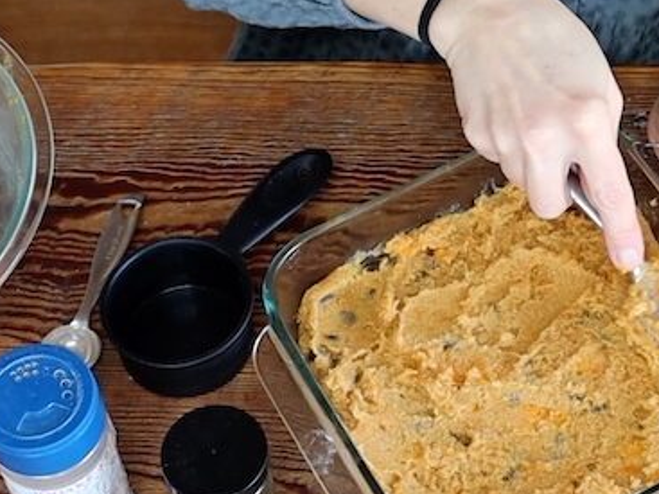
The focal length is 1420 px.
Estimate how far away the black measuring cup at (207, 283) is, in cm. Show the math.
Edges: (98, 313), (332, 167)
True size parallel to the image plane ≈ 21.6 cm
Size in the image = √((332 - 98)² + (313 - 167)²) = 276 px
Depth = focal length · true size / size in the image = 1420 · 21.6 / 276 = 111.1 cm
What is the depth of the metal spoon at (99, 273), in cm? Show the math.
Edges: (142, 200), (66, 348)
True size parallel to the image plane ≈ 13.7 cm
Size in the image = √((142 - 66)² + (348 - 200)²) = 166 px
Depth = focal length · true size / size in the image = 1420 · 13.7 / 166 = 117.2 cm
